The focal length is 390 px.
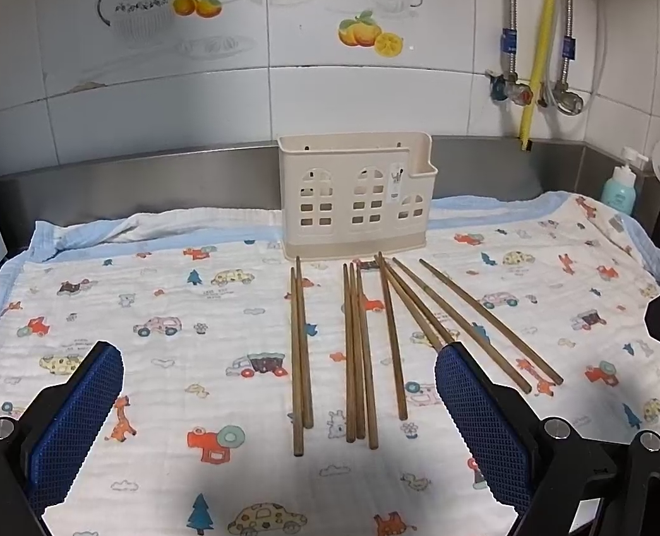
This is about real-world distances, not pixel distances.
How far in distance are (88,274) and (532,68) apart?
0.772m

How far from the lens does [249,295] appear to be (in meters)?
0.421

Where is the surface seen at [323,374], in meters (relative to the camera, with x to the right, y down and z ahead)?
(-0.004, 0.094, 0.337)

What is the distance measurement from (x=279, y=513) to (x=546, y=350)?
11.81 inches

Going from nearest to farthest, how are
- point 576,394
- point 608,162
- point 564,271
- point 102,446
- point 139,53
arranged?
point 102,446
point 576,394
point 139,53
point 564,271
point 608,162

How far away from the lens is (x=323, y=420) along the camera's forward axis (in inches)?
11.67

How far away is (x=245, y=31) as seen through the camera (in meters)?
0.440

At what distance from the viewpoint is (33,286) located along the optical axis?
397 mm

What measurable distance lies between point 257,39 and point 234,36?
0.031 m

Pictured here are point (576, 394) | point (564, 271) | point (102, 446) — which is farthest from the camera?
point (564, 271)

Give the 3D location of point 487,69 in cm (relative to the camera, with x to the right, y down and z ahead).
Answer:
(27.1, -31.8, 54.7)

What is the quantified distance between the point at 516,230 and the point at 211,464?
0.534m

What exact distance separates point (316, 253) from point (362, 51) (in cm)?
29.7

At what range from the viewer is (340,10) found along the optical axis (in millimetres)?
453

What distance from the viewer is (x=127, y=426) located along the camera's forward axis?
26.7 centimetres

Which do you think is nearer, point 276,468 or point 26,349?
point 276,468

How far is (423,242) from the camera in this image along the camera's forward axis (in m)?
0.521

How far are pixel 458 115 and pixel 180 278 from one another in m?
0.494

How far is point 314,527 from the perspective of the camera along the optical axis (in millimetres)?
219

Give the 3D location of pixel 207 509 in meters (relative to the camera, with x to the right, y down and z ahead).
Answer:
(-0.077, 0.169, 0.221)

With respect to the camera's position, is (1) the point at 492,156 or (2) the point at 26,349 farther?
(1) the point at 492,156

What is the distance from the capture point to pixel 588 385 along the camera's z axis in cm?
31.5

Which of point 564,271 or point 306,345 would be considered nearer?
point 306,345
